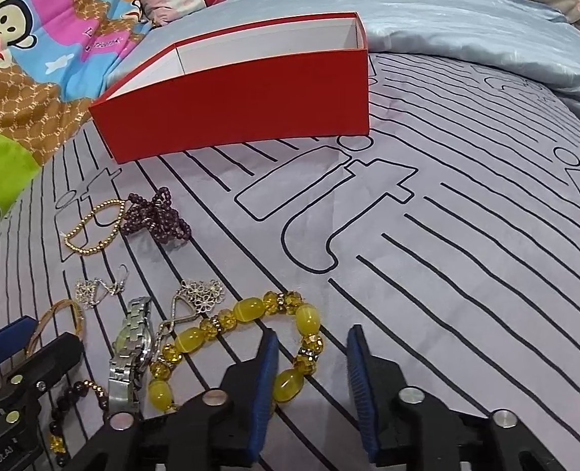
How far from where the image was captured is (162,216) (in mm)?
178

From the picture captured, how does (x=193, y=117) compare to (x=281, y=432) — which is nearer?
(x=281, y=432)

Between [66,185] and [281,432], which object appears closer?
[281,432]

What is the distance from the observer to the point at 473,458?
54 millimetres

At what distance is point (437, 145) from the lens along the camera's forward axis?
0.20 metres

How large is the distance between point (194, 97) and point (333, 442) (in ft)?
0.73

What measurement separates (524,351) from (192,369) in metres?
0.15

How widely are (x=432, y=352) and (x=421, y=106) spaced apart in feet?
0.68

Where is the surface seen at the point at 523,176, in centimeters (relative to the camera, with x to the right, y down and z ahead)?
(15.4, -4.3, 16.5)

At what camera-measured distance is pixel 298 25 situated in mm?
304

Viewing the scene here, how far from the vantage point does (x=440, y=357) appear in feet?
0.36

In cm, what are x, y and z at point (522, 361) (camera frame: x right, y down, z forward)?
(9.8, 5.2, 9.8)

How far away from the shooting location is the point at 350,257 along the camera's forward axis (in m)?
0.15

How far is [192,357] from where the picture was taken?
5.18 inches

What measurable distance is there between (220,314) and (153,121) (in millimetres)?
173

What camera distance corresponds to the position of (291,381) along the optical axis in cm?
11.2

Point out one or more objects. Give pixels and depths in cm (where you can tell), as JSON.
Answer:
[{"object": "yellow bead bracelet", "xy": [236, 316]}, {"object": "pale blue blanket", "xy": [489, 48], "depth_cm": 28.7}]

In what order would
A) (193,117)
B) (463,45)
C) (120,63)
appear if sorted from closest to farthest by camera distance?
(193,117) → (463,45) → (120,63)
